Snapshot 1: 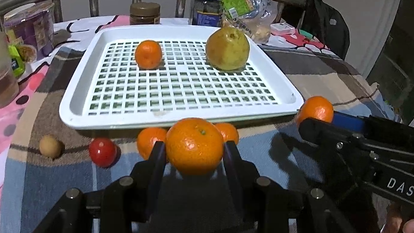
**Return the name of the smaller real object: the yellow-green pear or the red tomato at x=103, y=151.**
the red tomato

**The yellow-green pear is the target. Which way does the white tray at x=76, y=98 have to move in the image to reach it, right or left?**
right

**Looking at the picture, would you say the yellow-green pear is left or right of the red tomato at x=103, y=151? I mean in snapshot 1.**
right

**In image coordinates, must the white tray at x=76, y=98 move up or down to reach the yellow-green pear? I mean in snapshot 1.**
up

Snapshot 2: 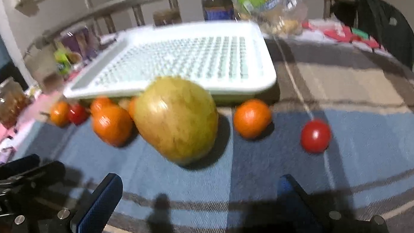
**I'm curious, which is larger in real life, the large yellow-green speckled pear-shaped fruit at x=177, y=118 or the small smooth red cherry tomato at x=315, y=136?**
the large yellow-green speckled pear-shaped fruit

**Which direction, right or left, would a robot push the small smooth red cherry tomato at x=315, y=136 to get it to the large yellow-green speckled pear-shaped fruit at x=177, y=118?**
left

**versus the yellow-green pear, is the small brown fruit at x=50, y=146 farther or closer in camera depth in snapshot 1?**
closer

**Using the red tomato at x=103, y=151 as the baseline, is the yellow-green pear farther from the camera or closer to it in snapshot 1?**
farther

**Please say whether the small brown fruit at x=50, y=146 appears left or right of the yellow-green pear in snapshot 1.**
left

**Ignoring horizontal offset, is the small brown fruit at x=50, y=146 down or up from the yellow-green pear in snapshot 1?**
down

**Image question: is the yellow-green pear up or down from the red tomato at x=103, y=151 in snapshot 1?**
up

